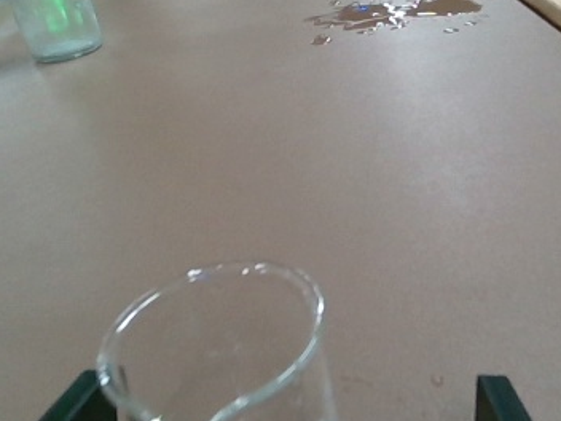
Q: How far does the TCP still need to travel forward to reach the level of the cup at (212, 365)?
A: Roughly 3.3 cm
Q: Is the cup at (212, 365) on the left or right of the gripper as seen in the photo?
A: Left
